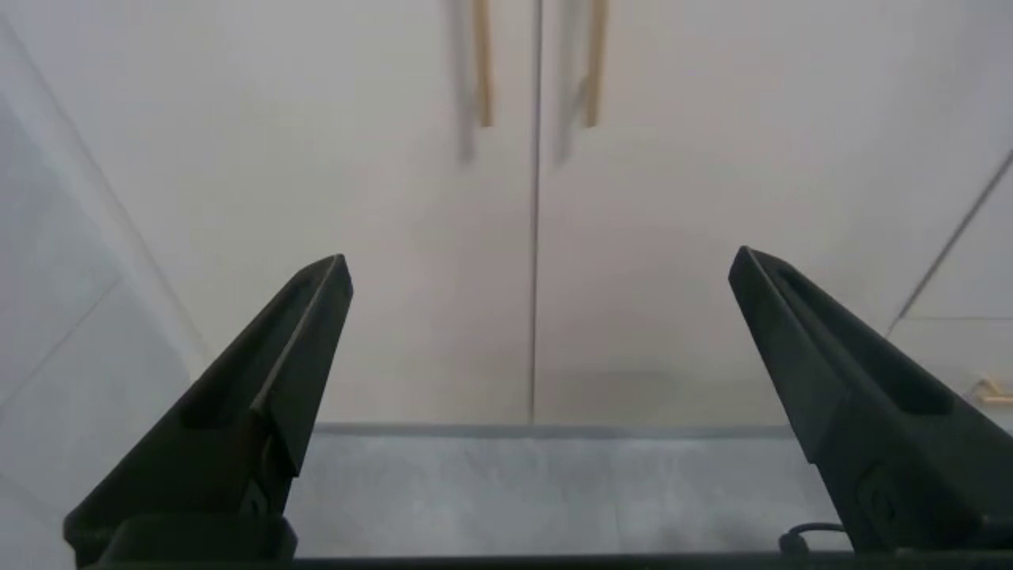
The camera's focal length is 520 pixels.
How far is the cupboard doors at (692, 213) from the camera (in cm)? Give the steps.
Real size ~ 40.8 cm
Edges: (540, 213), (967, 213)
Apparent size = 967 - 540 = 427 px
Distance = focal length * real size / apparent size = 520 * 40.8 / 427 = 49.7 cm
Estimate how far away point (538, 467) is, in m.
0.830
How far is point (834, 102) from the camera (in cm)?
41.1
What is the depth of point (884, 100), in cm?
40.9
